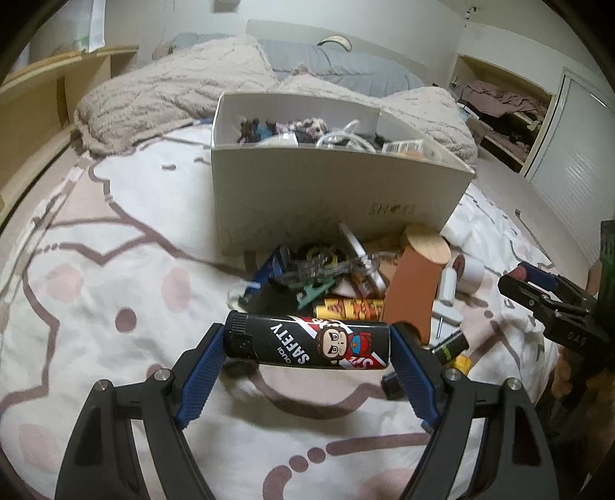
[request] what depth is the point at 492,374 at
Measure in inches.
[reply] 6.3 in.
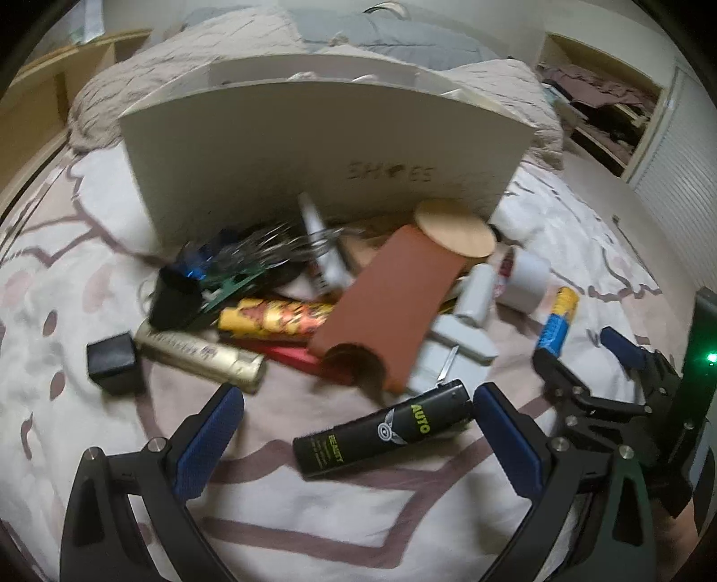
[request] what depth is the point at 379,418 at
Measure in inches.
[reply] 4.2 in.
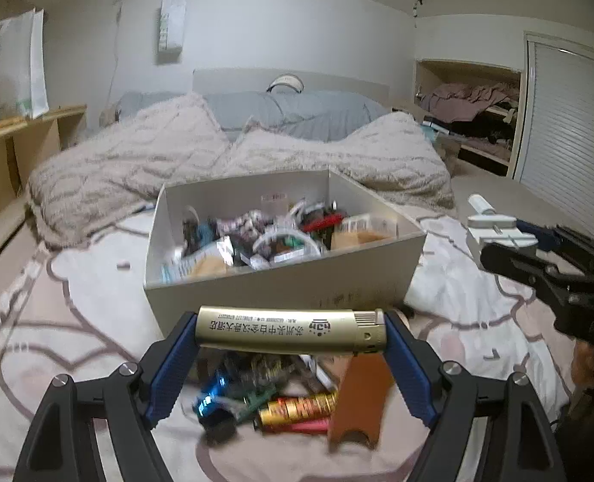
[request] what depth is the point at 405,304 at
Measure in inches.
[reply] 13.1 in.
